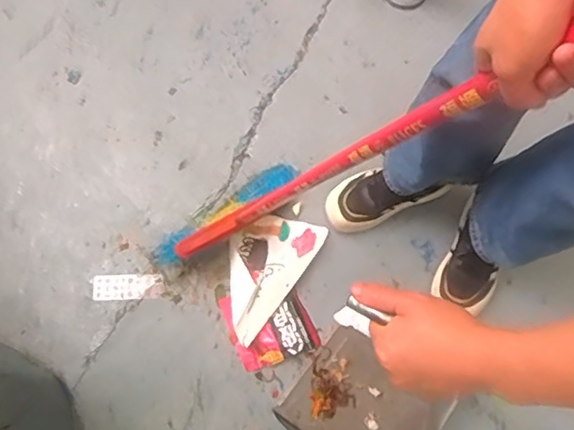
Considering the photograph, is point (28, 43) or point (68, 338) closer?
point (68, 338)

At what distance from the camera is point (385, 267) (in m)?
1.125

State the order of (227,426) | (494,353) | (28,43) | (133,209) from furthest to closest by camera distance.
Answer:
(28,43) > (133,209) > (227,426) > (494,353)

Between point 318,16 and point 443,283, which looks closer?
point 443,283

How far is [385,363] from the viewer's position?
45.5 cm

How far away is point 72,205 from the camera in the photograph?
3.913 ft

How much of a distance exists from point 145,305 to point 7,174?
42.3 cm

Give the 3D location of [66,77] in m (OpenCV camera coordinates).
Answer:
(-0.496, -0.309, 1.276)

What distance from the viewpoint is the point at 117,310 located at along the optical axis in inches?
44.32

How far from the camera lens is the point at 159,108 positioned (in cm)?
125.1

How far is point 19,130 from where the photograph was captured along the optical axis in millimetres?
1246

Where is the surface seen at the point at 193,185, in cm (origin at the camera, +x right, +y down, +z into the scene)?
(-19.6, -6.1, 119.4)

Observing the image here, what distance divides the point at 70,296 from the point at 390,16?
36.24 inches

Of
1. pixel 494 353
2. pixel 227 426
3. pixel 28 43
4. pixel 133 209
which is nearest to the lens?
pixel 494 353

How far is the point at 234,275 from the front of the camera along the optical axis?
112.9 cm

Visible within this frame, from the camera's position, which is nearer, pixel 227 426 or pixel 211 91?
pixel 227 426

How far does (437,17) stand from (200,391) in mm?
952

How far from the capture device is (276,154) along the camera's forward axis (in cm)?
120.4

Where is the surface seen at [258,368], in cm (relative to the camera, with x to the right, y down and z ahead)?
(-5.3, 28.9, 108.0)

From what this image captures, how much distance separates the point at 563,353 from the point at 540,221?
0.537 m

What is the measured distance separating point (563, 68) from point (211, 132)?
3.051 feet

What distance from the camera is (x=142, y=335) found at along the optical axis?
1.118 m

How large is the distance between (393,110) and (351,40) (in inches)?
7.64
